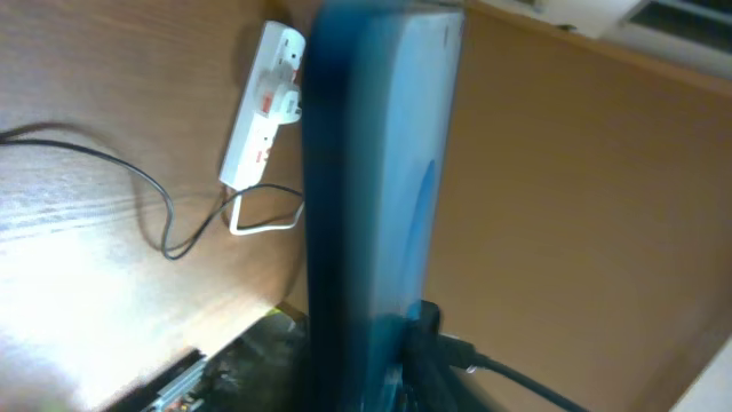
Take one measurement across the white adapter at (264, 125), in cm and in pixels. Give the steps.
Actual size ≈ 20.7 cm
Edges: (245, 188), (295, 29)
Size in the image = √((295 - 245)² + (188 - 29)²) = 167 px
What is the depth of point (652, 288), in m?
0.674
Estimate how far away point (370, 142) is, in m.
0.064
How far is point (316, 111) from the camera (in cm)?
6.2
